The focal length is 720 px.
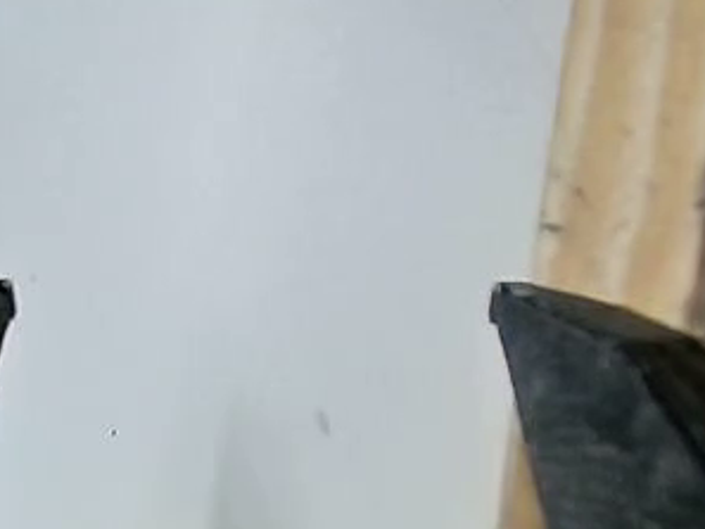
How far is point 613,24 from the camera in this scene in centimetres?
11.0

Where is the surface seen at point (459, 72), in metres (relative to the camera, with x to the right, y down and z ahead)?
(0.018, -0.034, 0.130)

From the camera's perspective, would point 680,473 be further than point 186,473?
No

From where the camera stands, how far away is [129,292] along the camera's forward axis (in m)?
0.164

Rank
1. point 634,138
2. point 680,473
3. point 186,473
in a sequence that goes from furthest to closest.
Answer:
point 186,473 > point 634,138 > point 680,473

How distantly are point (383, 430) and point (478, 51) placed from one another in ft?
0.221

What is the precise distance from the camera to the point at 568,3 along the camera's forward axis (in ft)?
0.394

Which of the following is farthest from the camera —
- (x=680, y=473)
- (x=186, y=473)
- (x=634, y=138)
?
(x=186, y=473)

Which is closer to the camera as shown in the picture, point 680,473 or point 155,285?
point 680,473

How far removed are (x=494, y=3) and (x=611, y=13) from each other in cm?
2.4

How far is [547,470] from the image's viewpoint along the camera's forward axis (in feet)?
0.282

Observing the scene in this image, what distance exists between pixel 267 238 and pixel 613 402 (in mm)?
86

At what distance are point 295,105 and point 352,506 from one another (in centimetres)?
8.0

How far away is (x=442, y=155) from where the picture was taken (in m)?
0.128

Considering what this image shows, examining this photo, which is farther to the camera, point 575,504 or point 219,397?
point 219,397

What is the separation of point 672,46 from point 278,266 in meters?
0.076

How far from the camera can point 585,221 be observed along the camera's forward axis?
0.108 m

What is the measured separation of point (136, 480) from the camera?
0.493 feet

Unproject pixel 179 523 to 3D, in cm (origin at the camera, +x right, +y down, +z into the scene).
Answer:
(-3.5, 5.2, 14.3)

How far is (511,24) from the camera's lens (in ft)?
0.412

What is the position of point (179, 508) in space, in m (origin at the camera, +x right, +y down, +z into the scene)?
(-0.035, 0.049, 0.143)

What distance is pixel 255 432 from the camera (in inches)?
5.47

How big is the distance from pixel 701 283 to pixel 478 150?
4.0cm
